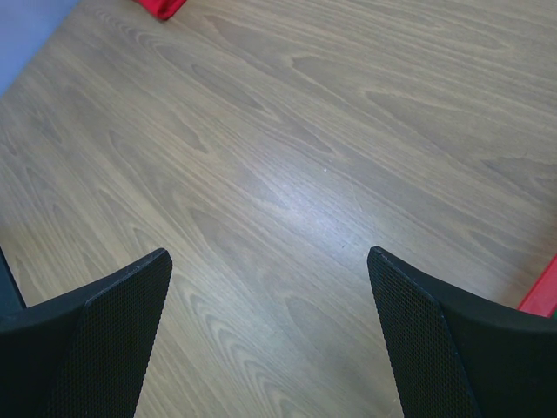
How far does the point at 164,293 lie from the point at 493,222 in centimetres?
25.6

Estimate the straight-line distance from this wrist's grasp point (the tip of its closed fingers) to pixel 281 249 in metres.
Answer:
0.19

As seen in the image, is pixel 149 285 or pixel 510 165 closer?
pixel 149 285

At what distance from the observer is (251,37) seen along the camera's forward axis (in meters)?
0.45

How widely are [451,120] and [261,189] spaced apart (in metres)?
0.20

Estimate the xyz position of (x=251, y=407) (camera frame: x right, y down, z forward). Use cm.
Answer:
(-2.6, 17.3, 30.0)

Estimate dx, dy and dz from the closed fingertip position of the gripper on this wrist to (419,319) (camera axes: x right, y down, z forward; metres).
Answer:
(0.045, 0.011, -0.054)

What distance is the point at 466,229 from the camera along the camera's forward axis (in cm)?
27.7

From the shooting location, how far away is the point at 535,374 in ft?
0.17

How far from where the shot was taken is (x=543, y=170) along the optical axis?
0.882ft

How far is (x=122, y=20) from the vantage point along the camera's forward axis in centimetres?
58.8

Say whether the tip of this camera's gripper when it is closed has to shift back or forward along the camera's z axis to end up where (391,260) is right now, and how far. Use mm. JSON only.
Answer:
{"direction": "back", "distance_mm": 25}

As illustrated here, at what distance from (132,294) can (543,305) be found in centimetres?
20.2

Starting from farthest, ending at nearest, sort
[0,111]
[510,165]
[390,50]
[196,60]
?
[0,111]
[196,60]
[390,50]
[510,165]

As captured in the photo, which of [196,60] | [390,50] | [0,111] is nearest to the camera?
[390,50]

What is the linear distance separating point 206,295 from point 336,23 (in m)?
0.34

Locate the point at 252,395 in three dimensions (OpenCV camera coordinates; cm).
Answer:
(-2.5, 16.5, 30.2)

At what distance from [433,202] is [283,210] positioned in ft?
0.46

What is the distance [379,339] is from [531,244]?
0.14 metres

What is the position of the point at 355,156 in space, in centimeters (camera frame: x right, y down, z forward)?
(7.3, -5.4, 33.6)

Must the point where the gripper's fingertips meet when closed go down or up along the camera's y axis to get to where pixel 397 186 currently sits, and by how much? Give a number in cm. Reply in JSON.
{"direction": "up", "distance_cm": 4.1}

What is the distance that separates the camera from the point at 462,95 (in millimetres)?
313

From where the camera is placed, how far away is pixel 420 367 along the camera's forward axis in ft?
0.31

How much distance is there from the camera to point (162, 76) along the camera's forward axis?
1.621 feet

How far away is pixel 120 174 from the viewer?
0.46 meters

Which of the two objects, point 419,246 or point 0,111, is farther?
point 0,111

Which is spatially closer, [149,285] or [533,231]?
[149,285]
